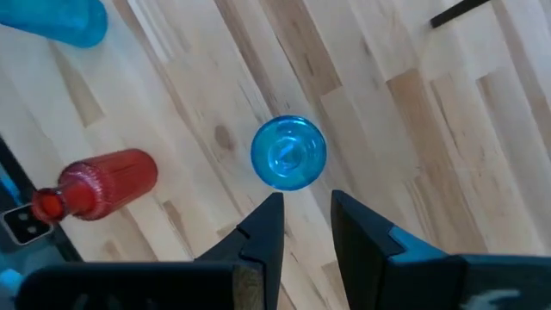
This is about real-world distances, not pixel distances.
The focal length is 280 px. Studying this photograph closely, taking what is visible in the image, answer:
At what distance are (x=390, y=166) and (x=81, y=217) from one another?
0.327 meters

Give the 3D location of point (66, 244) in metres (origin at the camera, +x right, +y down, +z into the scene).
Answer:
(-0.286, 0.119, 0.367)

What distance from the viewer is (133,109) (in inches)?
13.18

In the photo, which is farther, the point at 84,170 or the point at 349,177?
the point at 349,177

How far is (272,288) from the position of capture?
7.2 centimetres

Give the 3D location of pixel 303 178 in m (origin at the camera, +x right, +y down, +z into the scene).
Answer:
(0.020, 0.021, 0.249)

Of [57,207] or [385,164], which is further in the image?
[385,164]

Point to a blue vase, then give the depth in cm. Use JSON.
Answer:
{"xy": [289, 152], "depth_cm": 24.2}

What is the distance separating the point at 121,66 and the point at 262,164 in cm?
22.0

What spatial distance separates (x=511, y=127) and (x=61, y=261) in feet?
1.929

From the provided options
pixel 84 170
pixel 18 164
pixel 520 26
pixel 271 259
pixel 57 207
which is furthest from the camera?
pixel 18 164

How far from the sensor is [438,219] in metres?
0.341

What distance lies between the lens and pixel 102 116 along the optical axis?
338 millimetres

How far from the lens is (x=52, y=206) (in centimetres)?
22.4

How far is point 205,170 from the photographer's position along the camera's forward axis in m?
0.343

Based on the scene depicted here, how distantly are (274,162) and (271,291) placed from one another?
0.172m

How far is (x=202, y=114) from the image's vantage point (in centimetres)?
33.2

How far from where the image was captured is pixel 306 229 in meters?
0.351
